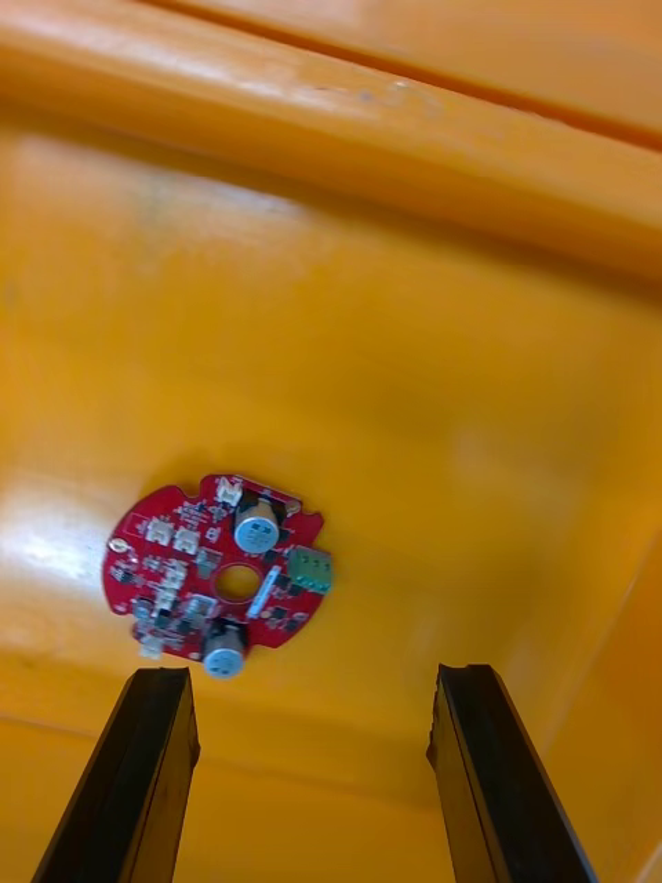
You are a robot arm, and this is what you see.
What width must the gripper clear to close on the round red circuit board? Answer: 0.091 m
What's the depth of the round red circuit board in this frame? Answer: 0.221 m
